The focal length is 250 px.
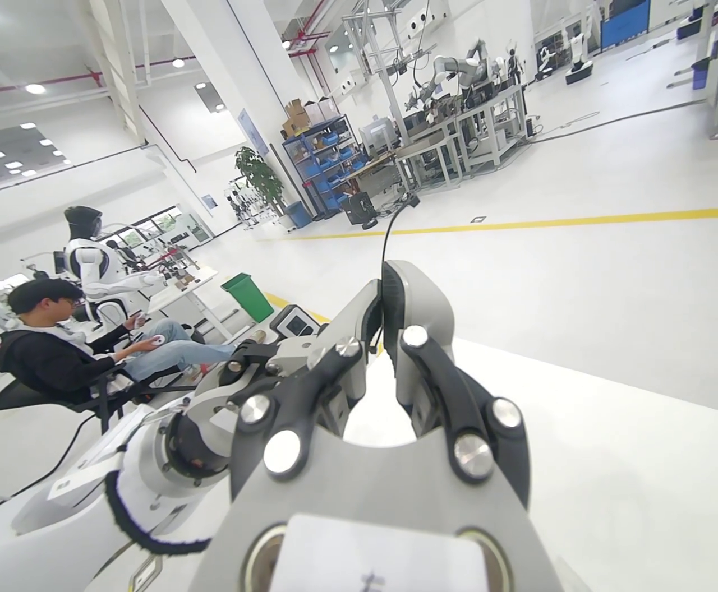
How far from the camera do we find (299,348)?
0.17m

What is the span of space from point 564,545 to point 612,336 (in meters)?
1.10

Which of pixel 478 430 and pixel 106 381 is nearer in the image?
pixel 478 430

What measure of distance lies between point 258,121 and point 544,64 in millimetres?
5642

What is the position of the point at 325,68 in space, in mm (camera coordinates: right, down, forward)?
(-1362, -5115, 6152)

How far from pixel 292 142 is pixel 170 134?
3.85 metres

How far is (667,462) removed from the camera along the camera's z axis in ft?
0.83

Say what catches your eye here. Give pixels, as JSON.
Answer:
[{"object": "black zip tie", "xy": [414, 202]}]

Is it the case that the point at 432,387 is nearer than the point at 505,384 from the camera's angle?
Yes

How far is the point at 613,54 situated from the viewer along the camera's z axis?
15.221 ft

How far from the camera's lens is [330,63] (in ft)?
19.84

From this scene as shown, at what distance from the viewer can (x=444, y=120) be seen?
332.1 centimetres

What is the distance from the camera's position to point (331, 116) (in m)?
4.35

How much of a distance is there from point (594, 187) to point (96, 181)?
8.39 m

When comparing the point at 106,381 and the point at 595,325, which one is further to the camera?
the point at 106,381

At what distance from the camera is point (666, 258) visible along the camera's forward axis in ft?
3.93

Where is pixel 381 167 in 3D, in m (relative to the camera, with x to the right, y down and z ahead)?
(0.019, -1.733, 3.977)

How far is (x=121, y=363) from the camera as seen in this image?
1570mm
